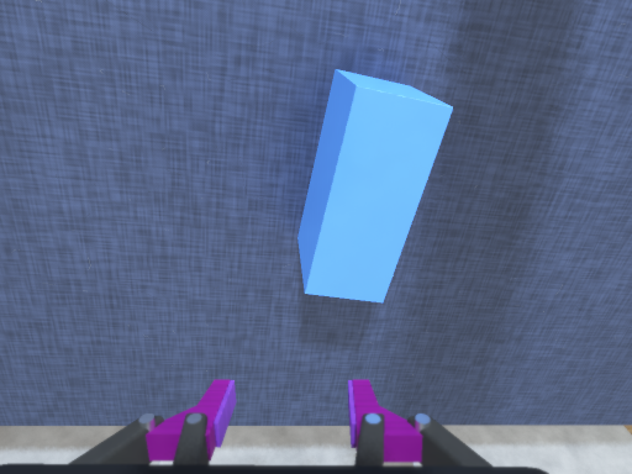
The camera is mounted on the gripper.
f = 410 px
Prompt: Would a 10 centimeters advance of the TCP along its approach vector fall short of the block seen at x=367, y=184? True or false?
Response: false

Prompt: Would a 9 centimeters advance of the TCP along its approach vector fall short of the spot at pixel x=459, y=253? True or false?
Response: true

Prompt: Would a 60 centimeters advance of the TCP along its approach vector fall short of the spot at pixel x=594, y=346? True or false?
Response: false

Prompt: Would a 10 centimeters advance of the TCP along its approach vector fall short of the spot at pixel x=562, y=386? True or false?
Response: true

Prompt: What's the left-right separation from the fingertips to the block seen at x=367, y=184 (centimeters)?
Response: right: 3.3 centimeters

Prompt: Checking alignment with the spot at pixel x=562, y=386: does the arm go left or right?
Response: right

